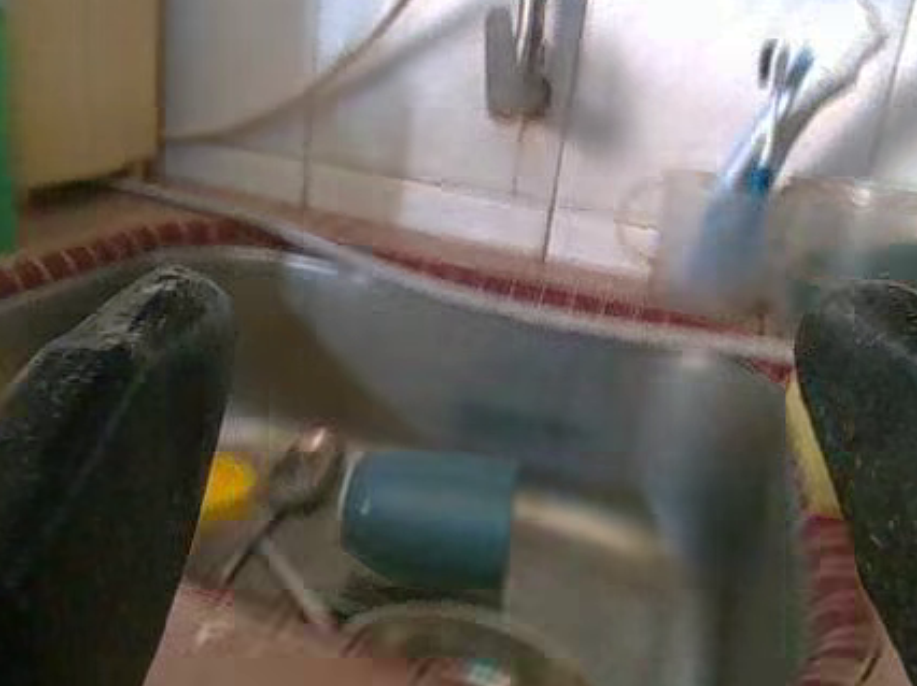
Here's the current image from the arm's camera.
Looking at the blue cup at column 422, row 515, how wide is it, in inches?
about 3.6 inches

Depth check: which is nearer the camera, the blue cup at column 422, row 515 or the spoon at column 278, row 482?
the blue cup

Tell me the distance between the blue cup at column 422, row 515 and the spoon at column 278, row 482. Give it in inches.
about 5.1 inches

